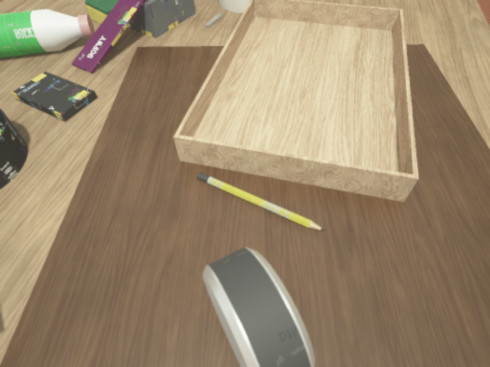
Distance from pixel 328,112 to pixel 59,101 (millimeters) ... 322
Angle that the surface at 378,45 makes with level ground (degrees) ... 0
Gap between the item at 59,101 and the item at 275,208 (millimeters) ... 188
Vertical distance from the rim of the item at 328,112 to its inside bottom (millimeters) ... 30
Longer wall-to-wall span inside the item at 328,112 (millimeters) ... 322
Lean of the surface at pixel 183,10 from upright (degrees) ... 0
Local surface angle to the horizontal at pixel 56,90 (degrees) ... 0
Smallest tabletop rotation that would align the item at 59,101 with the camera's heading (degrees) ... 59
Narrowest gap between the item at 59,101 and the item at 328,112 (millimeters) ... 142
